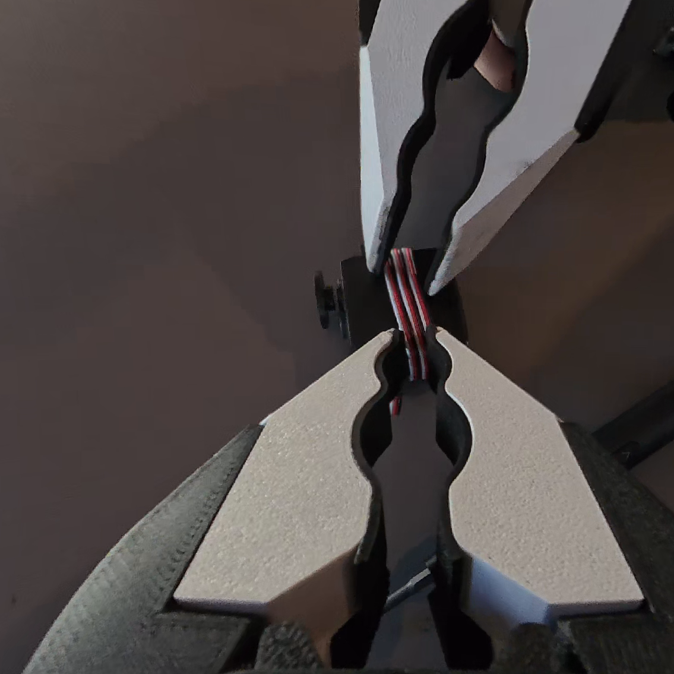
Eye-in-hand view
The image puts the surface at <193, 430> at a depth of 0.173 m.
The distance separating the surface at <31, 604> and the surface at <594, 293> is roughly 0.219 m.
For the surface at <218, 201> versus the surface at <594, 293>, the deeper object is the surface at <218, 201>.
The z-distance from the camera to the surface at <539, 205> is 0.202 m.
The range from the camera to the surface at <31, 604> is 0.154 m.
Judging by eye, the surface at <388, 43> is 0.145 m from the camera.
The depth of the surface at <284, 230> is 0.208 m.
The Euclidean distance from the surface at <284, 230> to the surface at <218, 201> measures 0.031 m.
